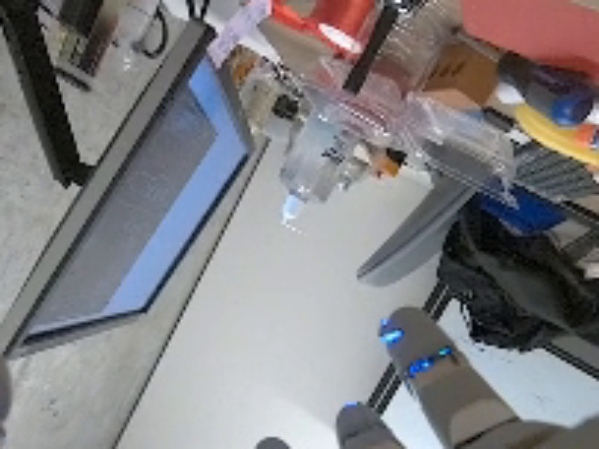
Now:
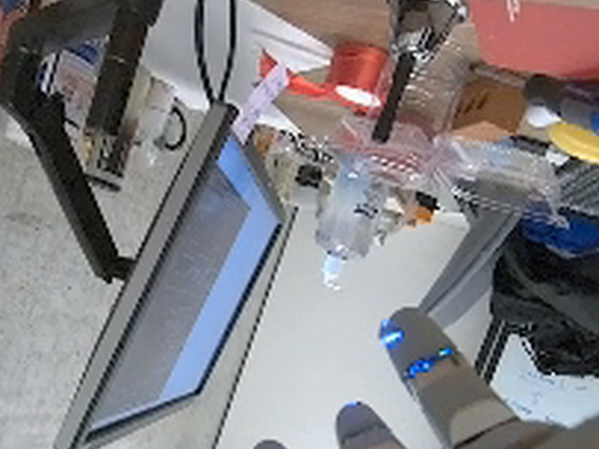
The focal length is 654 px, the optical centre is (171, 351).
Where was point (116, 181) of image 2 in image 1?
[87, 80]
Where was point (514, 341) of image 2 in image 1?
[454, 306]
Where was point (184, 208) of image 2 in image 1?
[149, 124]
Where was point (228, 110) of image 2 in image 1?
[206, 30]
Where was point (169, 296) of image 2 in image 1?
[125, 212]
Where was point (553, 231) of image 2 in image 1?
[505, 208]
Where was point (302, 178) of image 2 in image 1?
[278, 109]
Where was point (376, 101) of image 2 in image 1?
[356, 47]
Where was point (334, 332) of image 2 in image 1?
[288, 273]
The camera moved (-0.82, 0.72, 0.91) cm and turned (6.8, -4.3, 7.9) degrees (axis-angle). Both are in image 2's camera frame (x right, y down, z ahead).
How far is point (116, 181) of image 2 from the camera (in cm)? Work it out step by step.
Match in image 1: (87, 80)
Lens distortion: small, but non-square pixels can throw off triangulation
Depth: about 125.2 cm
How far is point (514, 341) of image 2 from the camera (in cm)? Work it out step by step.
Match in image 1: (454, 306)
Lens distortion: small
Corrected for the turn = (454, 306) rotated by (-6.8, 4.3, -7.9) degrees = (509, 340)
Parallax in x = 509 - 514 = -5 px, too small to triangulate
Depth: about 170.2 cm
